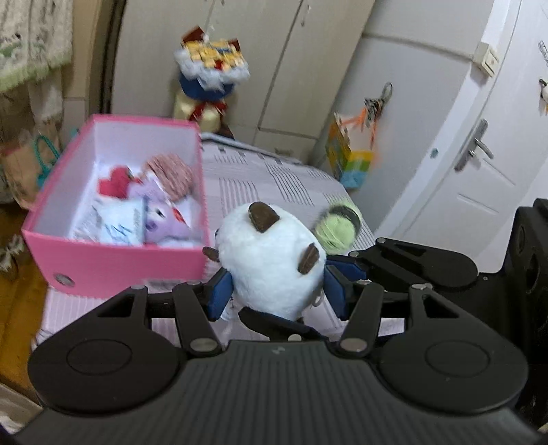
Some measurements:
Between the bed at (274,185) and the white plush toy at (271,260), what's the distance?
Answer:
430 millimetres
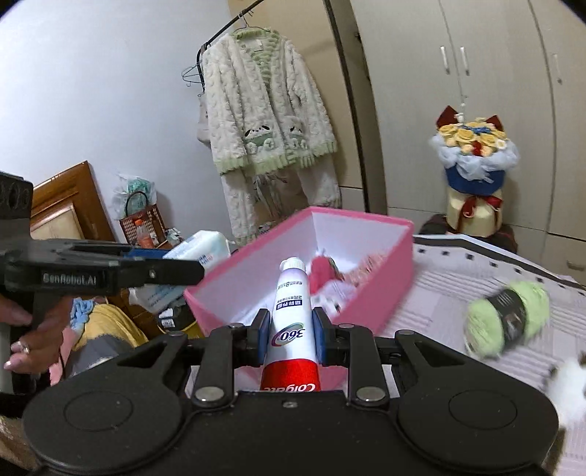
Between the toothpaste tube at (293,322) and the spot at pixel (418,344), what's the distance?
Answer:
65 millimetres
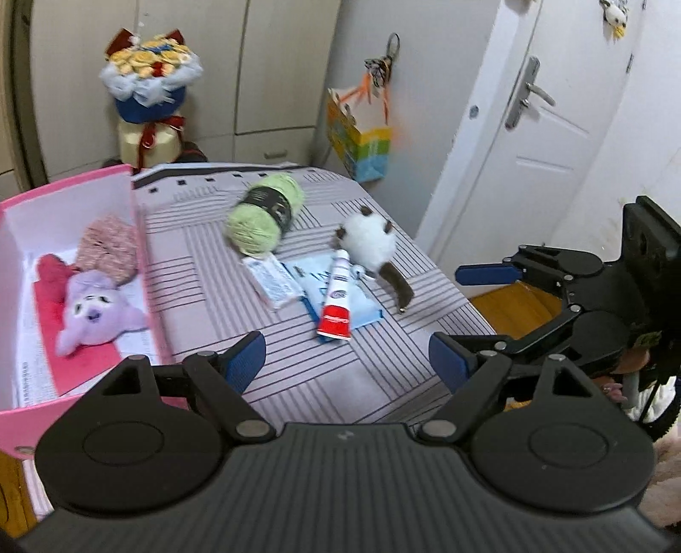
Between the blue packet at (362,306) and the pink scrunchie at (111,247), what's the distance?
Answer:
309 millimetres
